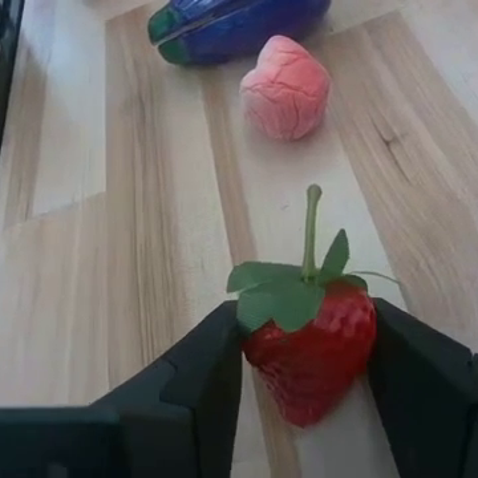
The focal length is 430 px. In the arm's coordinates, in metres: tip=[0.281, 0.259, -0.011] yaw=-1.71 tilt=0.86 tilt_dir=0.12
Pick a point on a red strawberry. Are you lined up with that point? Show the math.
Red strawberry: at (310, 341)
Spot straight below the gripper: (304, 314)
Error right in the picture ≈ 0.004 m
Error up in the picture ≈ -0.011 m
Picture right, in the arm's axes = (cos(yaw), sin(yaw)) = (cos(-1.71), sin(-1.71)) = (-0.139, -0.990)
Picture up, in the arm's axes = (-sin(yaw), cos(yaw)) = (0.990, -0.139)
Move = error right × picture right + error up × picture up = 0.004 × (-0.139, -0.990) + (-0.011) × (0.990, -0.139) = (-0.011, -0.002) m
New position = tip + move = (0.281, 0.259) + (-0.011, -0.002) = (0.270, 0.257) m
Distance to move = √((-0.011)² + (-0.002)²) = 0.011 m
Lined up (within 0.02 m)? 0.011 < 0.02, so yes
